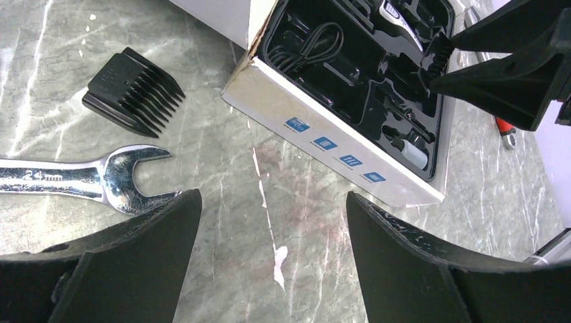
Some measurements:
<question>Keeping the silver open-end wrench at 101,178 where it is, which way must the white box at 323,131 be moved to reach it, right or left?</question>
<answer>Left</answer>
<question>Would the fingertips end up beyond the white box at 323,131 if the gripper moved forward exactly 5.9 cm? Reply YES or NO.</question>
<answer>NO</answer>
